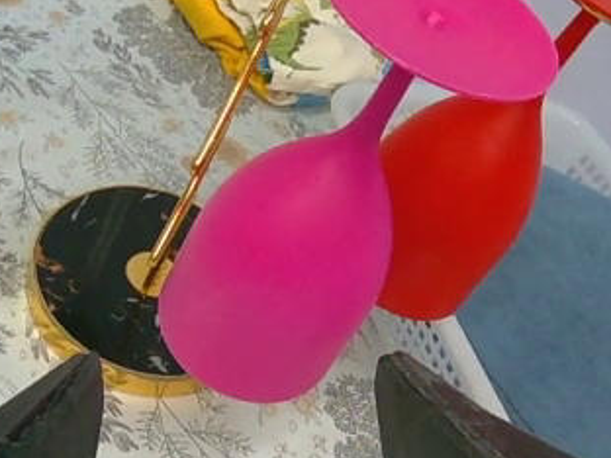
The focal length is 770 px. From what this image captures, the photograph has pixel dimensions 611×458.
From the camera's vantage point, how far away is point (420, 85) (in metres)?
0.597

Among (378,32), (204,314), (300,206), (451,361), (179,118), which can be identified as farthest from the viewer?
(179,118)

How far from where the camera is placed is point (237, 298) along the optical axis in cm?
27.6

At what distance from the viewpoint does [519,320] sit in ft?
1.786

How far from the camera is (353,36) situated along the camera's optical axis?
0.711m

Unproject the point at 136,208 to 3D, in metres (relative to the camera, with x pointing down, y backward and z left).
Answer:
(-0.014, -0.516, 0.115)

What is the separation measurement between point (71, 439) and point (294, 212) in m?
0.155

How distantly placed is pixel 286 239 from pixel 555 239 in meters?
0.361

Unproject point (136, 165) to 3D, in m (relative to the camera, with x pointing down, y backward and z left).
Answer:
(-0.048, -0.572, 0.128)

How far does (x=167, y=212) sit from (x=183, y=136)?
0.111 meters

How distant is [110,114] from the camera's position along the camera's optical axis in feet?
1.955

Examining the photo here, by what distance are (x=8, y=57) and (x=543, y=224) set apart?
428 mm

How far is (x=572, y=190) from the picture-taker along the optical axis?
60.5cm

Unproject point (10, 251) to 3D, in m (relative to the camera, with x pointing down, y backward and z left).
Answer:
(0.014, -0.476, 0.188)

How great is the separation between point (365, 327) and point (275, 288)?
0.302m

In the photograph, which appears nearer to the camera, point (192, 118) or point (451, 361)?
point (451, 361)

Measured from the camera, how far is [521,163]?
1.091ft

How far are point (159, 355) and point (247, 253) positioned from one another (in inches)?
7.95

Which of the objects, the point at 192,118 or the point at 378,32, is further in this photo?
the point at 192,118

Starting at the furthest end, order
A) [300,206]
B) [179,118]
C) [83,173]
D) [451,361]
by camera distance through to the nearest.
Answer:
[179,118], [83,173], [451,361], [300,206]

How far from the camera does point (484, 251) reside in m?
0.349

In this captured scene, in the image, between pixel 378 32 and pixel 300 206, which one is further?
pixel 300 206

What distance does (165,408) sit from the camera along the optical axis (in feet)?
1.478
